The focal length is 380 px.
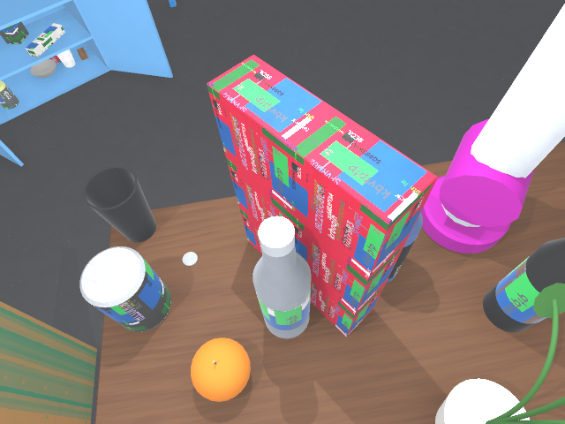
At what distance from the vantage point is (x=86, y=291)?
1.394 feet

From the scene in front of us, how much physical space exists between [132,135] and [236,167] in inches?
56.38

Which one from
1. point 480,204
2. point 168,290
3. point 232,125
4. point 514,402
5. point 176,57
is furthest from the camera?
point 176,57

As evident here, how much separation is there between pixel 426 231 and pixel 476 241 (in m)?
0.067

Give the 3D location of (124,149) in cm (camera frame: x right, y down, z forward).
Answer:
(-67.2, -26.4, 163.1)

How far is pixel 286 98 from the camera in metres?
0.312

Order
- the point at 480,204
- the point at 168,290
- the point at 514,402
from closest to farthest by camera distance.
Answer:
the point at 514,402 < the point at 480,204 < the point at 168,290

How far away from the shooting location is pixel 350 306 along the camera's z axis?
40.5 centimetres

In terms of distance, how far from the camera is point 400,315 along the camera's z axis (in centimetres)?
50.5

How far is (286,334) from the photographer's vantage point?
477 millimetres

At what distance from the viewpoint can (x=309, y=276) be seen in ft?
1.272

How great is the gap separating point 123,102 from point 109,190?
1.425 m

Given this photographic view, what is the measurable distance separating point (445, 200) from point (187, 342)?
378 millimetres

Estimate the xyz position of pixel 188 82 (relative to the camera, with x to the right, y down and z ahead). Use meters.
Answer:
(-0.449, -0.618, 1.838)

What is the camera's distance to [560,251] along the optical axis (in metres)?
0.368

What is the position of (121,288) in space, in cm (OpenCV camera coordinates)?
(-17.8, 8.4, 42.5)

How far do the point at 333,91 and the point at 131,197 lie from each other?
143.7 cm

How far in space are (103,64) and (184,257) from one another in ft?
5.722

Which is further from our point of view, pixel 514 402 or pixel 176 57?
pixel 176 57

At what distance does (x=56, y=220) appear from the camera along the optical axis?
1.459m

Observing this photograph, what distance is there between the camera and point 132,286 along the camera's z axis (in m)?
0.426

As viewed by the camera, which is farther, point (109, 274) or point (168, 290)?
point (168, 290)
